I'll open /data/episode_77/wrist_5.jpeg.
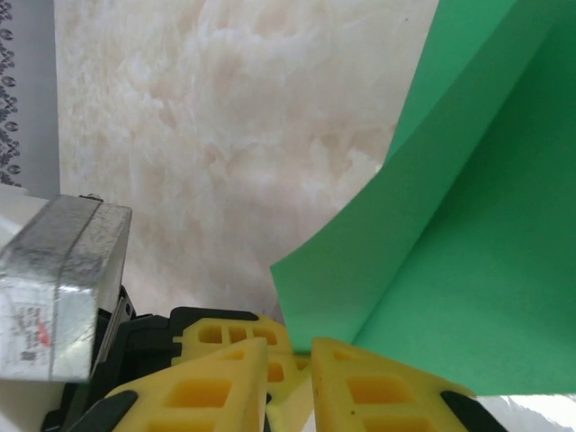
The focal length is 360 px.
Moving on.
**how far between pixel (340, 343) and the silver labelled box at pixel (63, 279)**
about 6.6 cm

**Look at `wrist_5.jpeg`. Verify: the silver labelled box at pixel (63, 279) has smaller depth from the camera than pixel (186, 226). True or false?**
true

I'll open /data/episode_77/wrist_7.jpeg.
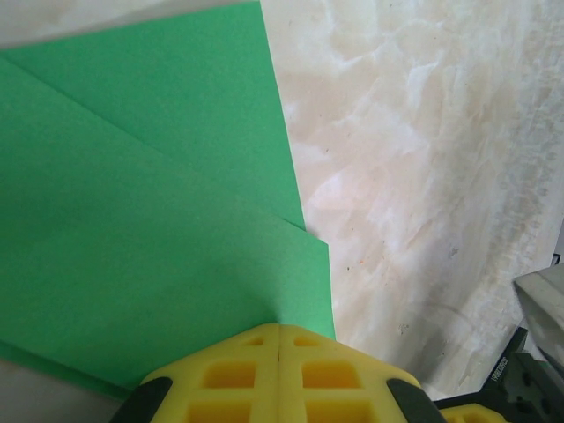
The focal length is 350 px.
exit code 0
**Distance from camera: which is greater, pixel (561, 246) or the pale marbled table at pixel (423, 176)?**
pixel (561, 246)

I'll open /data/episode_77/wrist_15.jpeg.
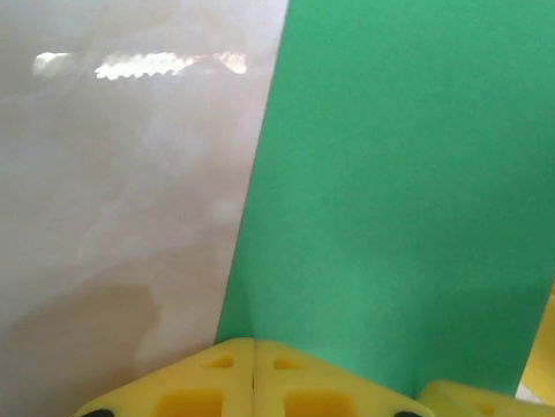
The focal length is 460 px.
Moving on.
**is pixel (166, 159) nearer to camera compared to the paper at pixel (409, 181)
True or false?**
true

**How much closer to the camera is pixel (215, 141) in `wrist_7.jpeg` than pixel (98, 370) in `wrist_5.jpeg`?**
6.5 cm

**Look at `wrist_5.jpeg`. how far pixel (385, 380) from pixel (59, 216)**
about 8.9 cm

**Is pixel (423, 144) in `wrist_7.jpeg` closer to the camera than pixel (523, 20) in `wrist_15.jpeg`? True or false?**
false

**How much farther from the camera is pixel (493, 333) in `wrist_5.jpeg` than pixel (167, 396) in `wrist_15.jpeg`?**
4.9 cm

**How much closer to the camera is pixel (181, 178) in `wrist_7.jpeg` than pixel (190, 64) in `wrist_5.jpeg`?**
17.5 cm

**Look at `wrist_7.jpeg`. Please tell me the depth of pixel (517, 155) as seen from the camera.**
about 23.0 cm

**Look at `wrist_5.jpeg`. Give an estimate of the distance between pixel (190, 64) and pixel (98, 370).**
about 19.3 cm

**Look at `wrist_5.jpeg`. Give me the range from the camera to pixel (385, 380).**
about 7.0 cm

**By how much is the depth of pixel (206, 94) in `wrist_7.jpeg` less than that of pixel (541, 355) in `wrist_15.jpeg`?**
8.1 cm

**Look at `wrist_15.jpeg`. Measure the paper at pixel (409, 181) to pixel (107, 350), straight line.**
about 7.0 cm

